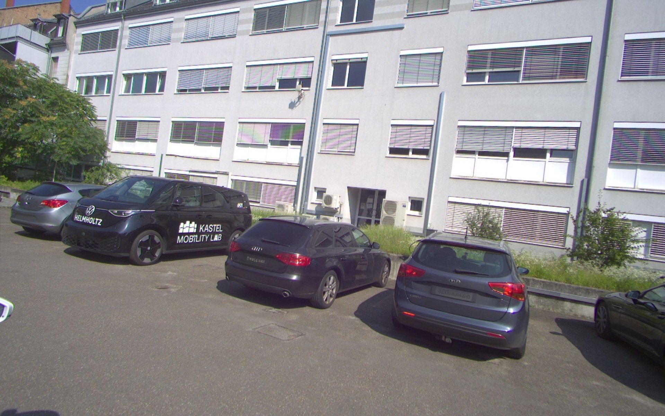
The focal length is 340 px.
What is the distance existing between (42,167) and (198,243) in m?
19.8

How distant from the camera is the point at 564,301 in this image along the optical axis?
25.8 feet

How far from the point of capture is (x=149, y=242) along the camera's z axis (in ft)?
23.3

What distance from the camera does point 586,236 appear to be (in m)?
10.7

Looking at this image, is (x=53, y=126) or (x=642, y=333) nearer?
(x=642, y=333)

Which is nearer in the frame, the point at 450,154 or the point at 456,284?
the point at 456,284

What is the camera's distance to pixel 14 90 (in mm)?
18945

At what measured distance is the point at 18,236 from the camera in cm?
855

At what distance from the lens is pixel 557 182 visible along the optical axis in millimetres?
12839

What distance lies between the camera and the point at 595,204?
12.2m

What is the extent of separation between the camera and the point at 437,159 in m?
14.5

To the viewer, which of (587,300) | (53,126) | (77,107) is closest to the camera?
(587,300)

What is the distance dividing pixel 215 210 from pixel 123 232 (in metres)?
2.47

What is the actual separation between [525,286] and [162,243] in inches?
272

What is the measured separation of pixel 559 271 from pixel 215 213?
884 cm

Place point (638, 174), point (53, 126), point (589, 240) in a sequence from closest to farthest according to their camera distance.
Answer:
1. point (589, 240)
2. point (638, 174)
3. point (53, 126)

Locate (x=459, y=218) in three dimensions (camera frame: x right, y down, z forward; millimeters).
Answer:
(5150, 34, 14082)

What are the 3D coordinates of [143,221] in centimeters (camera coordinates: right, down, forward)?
(-385, 7, 693)

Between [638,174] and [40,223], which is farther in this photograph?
[638,174]

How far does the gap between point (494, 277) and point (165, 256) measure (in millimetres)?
7577

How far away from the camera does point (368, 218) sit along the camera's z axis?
56.9 ft

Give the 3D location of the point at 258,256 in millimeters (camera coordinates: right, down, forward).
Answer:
(-1189, 586, 5390)

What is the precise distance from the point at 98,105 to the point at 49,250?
21.4m
